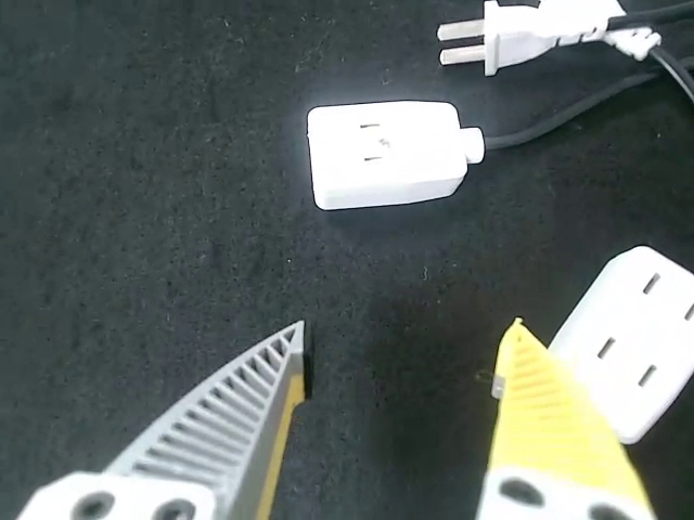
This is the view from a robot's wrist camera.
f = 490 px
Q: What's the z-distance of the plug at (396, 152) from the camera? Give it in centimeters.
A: 15.5 cm, roughly.
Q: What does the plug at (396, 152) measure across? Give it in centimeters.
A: The plug at (396, 152): about 3.3 cm.
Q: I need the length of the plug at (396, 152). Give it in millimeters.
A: Estimated 56 mm.
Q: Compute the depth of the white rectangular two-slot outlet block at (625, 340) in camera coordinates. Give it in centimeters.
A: Roughly 13.2 cm.
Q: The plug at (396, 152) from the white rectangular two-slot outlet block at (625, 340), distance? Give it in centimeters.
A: Looks like 8.3 cm.
